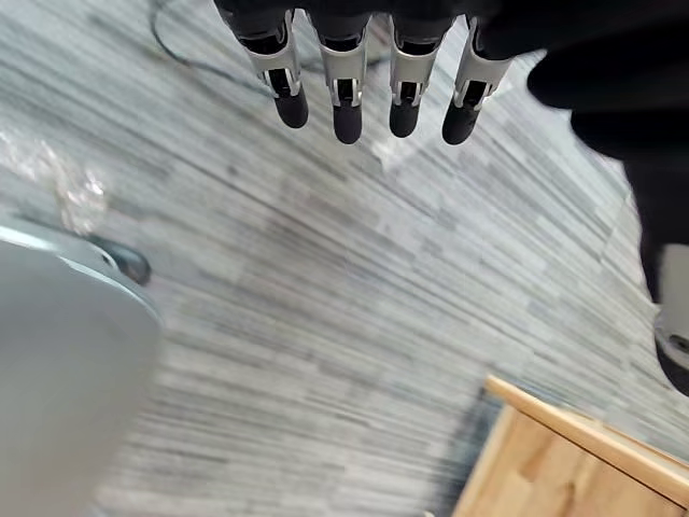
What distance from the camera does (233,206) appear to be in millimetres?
538

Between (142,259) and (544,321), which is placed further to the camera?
(544,321)

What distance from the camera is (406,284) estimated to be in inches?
26.97

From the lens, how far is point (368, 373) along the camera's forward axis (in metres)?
0.67

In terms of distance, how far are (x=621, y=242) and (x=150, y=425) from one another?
1.27 meters

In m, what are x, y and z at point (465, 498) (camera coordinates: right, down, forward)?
(0.257, 0.530, 0.742)

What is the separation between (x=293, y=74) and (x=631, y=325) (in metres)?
1.33

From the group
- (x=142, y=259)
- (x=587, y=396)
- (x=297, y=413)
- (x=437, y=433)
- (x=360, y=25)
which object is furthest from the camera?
(x=587, y=396)

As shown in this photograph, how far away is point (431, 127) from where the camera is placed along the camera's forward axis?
2.212 feet

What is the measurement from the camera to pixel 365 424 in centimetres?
68.3

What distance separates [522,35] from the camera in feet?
0.22

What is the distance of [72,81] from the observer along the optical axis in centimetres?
44.0

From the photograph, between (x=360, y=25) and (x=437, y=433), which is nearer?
(x=360, y=25)

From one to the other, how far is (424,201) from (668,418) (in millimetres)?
1387

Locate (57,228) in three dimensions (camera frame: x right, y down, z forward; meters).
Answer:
(-0.410, -0.052, 0.448)

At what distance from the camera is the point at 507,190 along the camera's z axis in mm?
771

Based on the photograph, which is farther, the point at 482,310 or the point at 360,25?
the point at 482,310

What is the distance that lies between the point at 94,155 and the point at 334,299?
1.409 feet

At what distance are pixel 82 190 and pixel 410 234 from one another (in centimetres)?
54.9

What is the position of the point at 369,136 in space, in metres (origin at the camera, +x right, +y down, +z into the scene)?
(0.031, -0.250, 0.623)

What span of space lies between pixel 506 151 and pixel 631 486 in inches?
26.50

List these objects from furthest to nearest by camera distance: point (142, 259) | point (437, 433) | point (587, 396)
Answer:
point (587, 396)
point (437, 433)
point (142, 259)

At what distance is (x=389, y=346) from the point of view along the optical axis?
68.5cm
